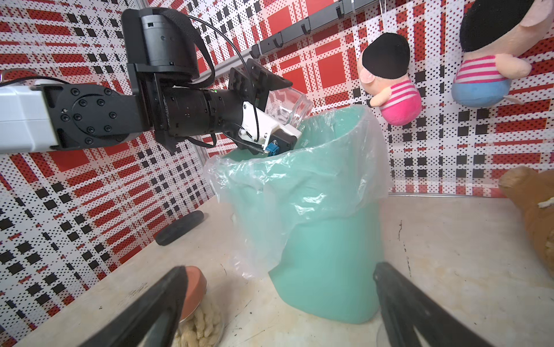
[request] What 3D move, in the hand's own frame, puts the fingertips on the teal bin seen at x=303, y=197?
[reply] 2.4 centimeters to the right, 2.8 centimeters down, 11.1 centimeters forward
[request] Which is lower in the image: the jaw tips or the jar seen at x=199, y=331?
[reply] the jar seen at x=199, y=331
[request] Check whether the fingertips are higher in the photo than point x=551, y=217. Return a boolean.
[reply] false
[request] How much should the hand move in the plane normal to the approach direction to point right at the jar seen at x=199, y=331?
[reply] 12.2 centimeters to the left, 24.5 centimeters down
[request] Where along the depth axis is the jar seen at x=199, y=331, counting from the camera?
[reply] 29.2 centimeters
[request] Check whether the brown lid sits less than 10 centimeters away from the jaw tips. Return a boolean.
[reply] false
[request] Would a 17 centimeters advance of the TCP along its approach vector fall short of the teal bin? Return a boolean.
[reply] false
